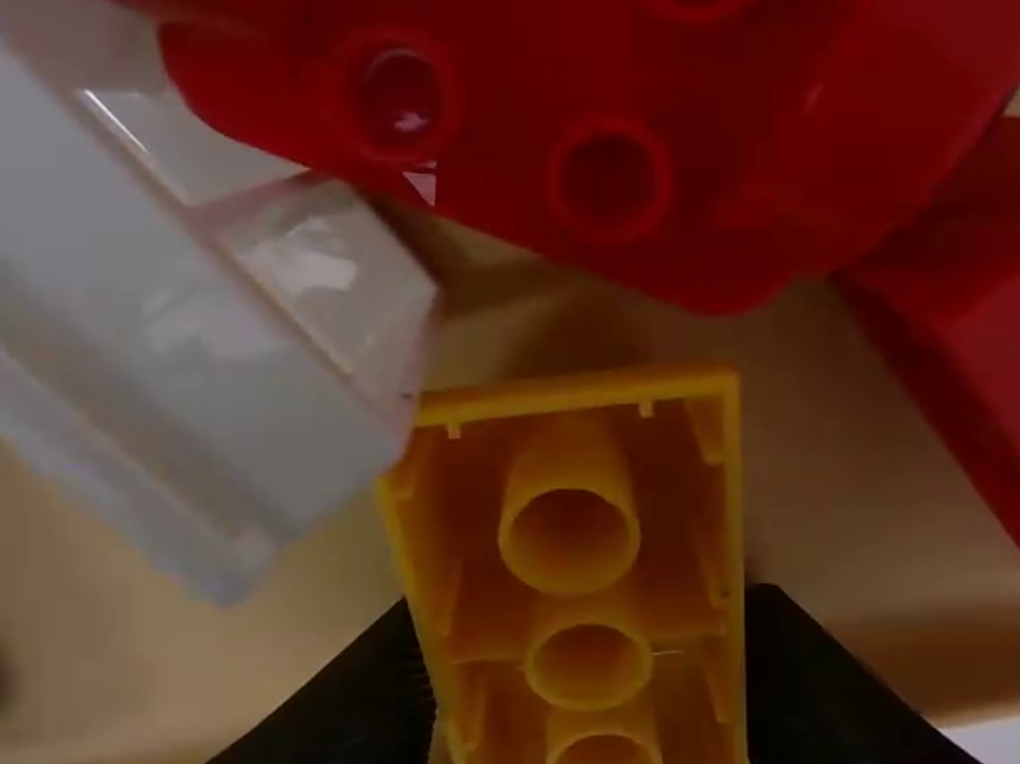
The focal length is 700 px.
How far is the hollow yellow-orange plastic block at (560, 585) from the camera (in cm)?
7.5
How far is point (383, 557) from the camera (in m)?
0.09
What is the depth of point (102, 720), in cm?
10.2
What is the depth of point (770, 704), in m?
0.08
